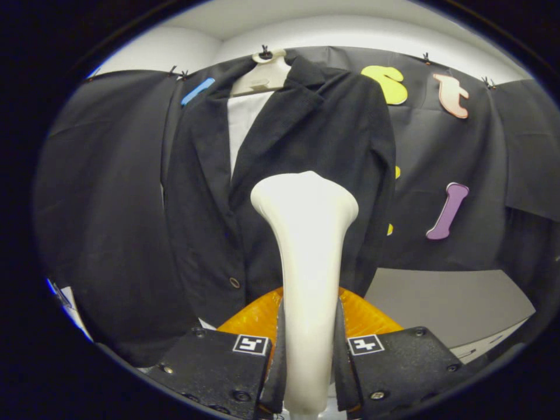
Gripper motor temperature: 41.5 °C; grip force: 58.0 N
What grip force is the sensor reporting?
58.0 N
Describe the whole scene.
A wide-angle view shows a black gripper with orange parts holding a white object up to a dark jacket on a light-coloured hanger. Black fabric hangs behind it, decorated with colourful letter shapes. A grey piece of furniture stands at the lower right.
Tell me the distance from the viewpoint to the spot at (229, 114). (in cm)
26.4 cm
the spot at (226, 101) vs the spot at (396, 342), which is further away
the spot at (226, 101)
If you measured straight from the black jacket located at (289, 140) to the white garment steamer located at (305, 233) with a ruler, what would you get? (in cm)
16.8 cm
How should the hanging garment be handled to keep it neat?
Gently, without creasing or pulling it
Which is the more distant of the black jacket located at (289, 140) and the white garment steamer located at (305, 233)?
the black jacket
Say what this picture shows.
A gripper holds a smooth white handheld device in front of a dark jacket on a hanger.
